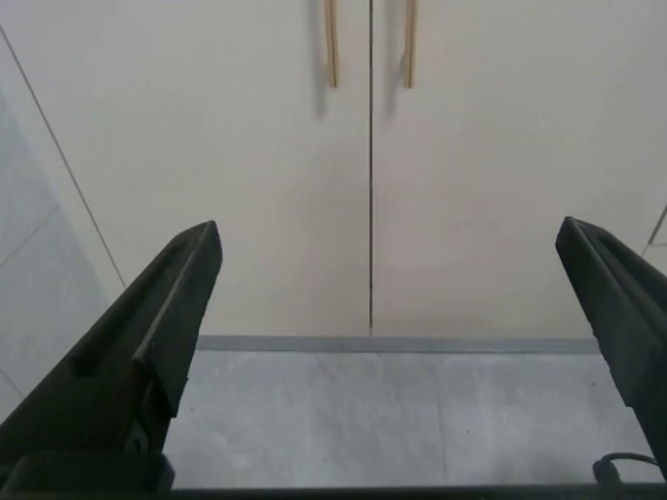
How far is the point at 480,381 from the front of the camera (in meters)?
0.82

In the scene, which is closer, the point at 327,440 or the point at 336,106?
the point at 336,106

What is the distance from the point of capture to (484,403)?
0.79m

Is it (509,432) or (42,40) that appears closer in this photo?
(42,40)

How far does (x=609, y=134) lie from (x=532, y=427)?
1.634 ft

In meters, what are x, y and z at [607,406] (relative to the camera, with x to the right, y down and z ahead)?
(0.484, 0.276, 0.770)

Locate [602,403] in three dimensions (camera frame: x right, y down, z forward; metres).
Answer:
(0.477, 0.273, 0.775)

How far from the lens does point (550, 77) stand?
0.48 metres

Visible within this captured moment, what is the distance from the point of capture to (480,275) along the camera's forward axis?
2.237 ft

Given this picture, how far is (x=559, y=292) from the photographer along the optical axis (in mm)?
694

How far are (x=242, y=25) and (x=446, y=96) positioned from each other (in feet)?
0.74

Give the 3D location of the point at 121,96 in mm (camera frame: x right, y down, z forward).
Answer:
(-239, -174, 526)

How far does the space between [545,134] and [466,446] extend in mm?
509

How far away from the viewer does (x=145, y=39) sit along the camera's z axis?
1.581ft

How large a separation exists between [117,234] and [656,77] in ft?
2.32

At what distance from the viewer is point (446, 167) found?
56.0 cm

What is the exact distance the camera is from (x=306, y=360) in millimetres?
865

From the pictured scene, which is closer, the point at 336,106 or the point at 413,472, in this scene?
the point at 336,106

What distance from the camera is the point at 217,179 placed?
1.948 feet

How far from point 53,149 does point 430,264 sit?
520 millimetres

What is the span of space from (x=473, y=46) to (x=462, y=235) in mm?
257
